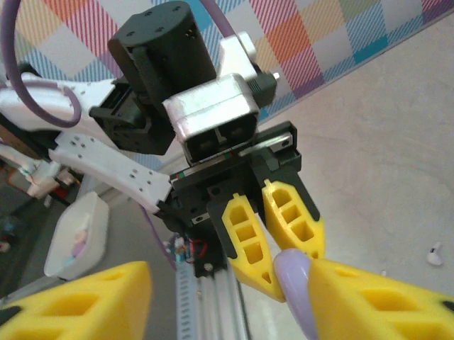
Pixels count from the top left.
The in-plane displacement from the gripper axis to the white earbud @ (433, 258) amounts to 26 centimetres right and 18 centimetres down.
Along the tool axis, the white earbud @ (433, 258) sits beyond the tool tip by 20 centimetres.
